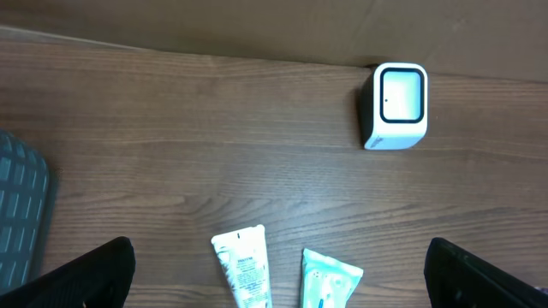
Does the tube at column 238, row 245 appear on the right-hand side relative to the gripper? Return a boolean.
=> false
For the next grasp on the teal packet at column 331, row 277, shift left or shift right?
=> right
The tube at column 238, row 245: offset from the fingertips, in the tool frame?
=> left by 5.0 cm, down by 20.9 cm, forward by 21.9 cm
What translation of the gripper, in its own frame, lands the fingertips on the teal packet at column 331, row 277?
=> right by 8.0 cm, down by 25.3 cm, forward by 20.2 cm
